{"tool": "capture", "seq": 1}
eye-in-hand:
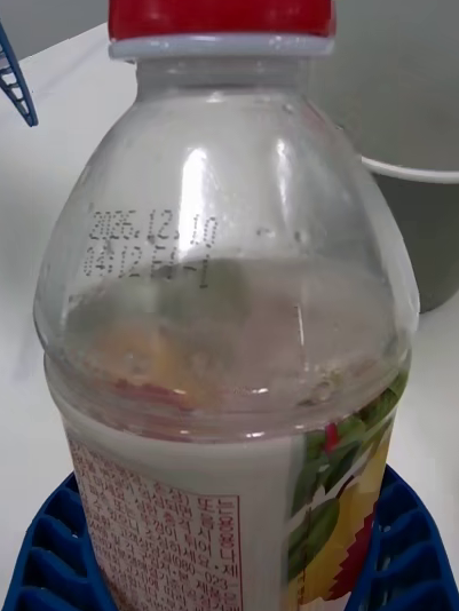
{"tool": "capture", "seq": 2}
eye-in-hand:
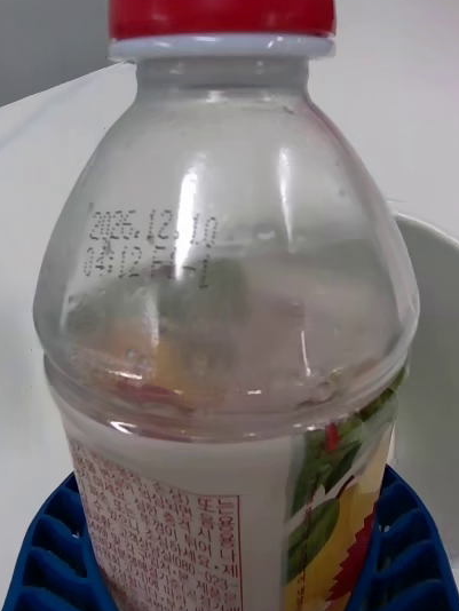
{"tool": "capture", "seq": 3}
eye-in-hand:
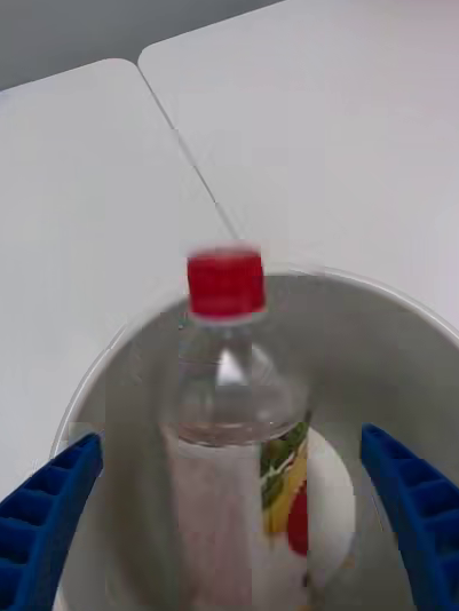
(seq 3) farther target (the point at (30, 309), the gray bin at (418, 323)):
point at (30, 309)
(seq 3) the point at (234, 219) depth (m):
0.512
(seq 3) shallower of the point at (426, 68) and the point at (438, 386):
point at (438, 386)
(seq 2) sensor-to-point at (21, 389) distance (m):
0.487
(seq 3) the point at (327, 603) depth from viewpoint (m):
0.299
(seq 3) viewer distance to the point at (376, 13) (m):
0.675
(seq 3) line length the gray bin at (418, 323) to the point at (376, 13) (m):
0.655
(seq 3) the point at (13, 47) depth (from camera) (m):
0.670
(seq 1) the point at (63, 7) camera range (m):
0.744
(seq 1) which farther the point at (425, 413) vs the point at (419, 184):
point at (425, 413)
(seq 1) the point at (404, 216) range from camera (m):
0.273
